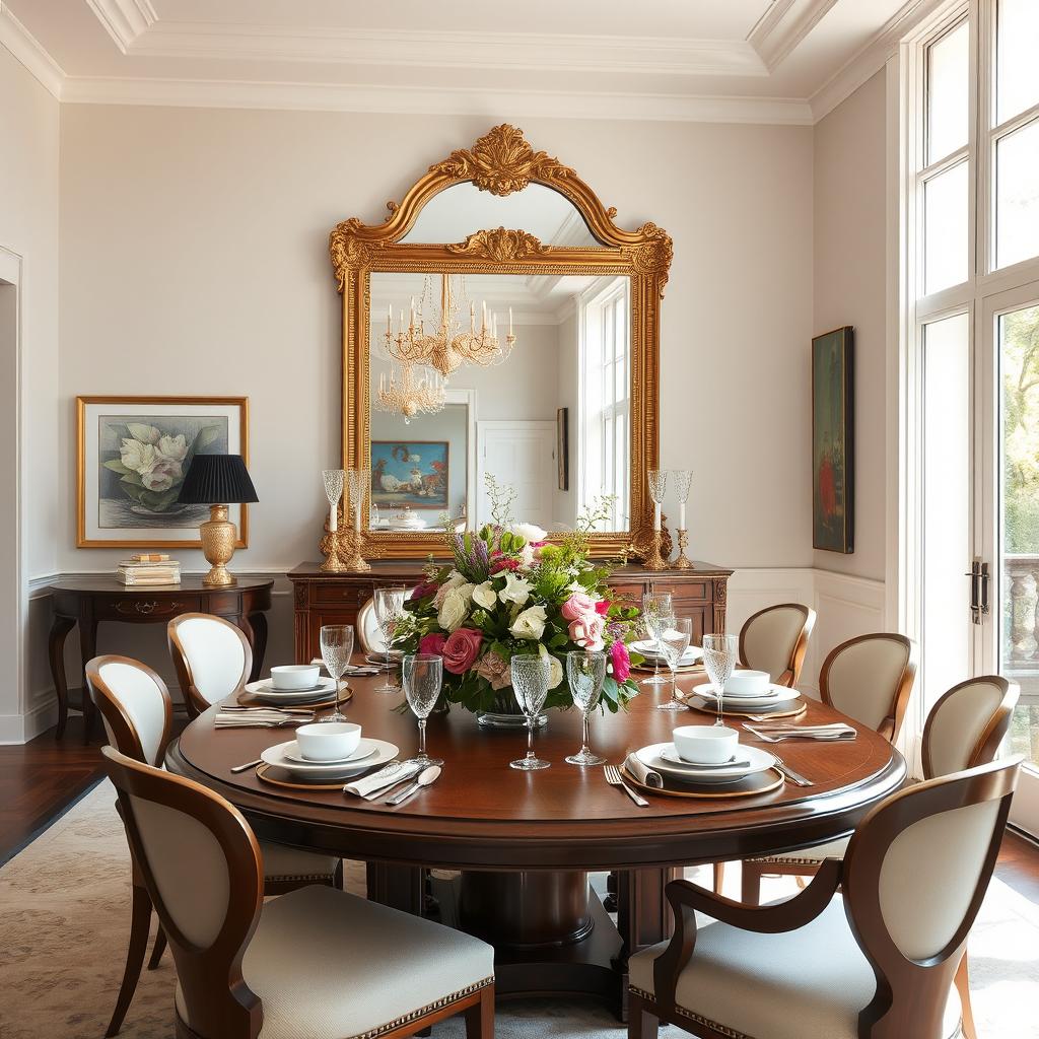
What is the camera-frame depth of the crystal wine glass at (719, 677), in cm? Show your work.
Edges: (719, 634), (719, 725)
Real span parallel to the image plane ≈ 19.3 cm
Span in pixels = 725 - 634 = 91 px
Focal length ≈ 990 px
Depth = focal length * real span / span in pixels = 990 * 19.3 / 91 = 210.0 cm
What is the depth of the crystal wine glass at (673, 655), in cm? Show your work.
Edges: (677, 617), (668, 710)
Real span parallel to the image plane ≈ 21.8 cm
Span in pixels = sqrt((677 - 668)^2 + (710 - 617)^2) = 93 px
Depth = focal length * real span / span in pixels = 990 * 21.8 / 93 = 232.1 cm
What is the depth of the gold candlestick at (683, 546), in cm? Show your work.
Edges: (682, 528), (682, 570)
Real span parallel to the image plane ≈ 21.1 cm
Span in pixels = 570 - 528 = 42 px
Depth = focal length * real span / span in pixels = 990 * 21.1 / 42 = 497.4 cm
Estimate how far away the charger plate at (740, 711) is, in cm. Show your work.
Edges: (685, 703), (806, 708)
Real span parallel to the image plane ≈ 30.0 cm
Span in pixels = sqrt((806 - 685)^2 + (708 - 703)^2) = 121 px
Depth = focal length * real span / span in pixels = 990 * 30.0 / 121 = 245.5 cm
